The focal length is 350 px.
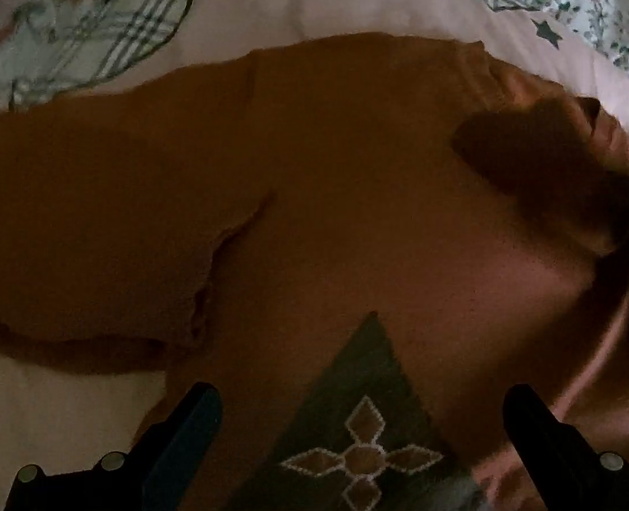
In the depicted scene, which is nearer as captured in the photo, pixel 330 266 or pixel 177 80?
pixel 330 266

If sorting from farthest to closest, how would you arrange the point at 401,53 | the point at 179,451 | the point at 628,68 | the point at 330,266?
the point at 628,68
the point at 401,53
the point at 330,266
the point at 179,451

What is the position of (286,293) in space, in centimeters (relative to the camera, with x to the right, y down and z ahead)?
(-1.2, 1.5, 14.6)

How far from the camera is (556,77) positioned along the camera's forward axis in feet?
0.82

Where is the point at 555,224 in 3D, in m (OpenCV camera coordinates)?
(0.154, -0.023, 0.190)

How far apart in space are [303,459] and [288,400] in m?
0.03

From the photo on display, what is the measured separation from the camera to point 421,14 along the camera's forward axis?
0.807 feet

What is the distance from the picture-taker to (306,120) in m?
0.19

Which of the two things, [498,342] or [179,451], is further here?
[498,342]

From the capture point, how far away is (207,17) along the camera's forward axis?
22.3 centimetres

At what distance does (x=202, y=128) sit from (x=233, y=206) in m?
0.07

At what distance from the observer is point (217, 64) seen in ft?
0.68

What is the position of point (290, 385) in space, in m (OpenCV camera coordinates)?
(-0.011, 0.052, 0.136)

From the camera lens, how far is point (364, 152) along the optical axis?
18.3 cm

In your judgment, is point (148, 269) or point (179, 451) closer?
point (179, 451)

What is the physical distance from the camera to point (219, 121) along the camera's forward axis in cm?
18.9

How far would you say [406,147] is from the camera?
19.0 cm

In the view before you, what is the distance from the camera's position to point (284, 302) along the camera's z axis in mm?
144

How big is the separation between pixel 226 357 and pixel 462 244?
0.13 meters

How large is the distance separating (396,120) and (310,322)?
12.9 cm

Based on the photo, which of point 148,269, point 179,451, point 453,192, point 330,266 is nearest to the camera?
point 179,451

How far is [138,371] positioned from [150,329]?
33 millimetres
